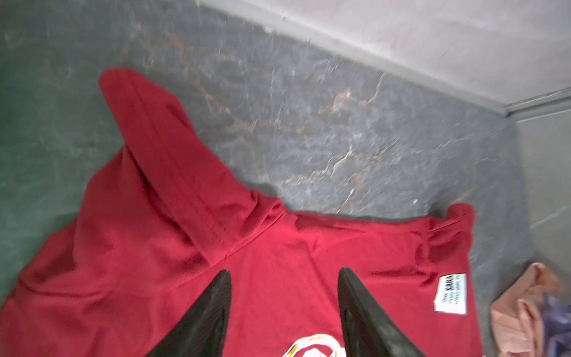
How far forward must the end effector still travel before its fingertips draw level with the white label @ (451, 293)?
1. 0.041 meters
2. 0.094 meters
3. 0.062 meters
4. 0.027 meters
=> 2.
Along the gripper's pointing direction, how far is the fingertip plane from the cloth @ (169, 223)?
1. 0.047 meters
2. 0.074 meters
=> 1.
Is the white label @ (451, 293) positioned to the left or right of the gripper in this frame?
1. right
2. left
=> 1.
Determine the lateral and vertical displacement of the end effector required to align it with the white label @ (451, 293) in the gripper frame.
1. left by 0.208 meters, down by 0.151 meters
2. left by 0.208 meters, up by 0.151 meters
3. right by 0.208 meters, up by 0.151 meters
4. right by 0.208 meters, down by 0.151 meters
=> 4.
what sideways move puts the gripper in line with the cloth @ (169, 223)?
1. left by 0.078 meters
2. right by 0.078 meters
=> 1.
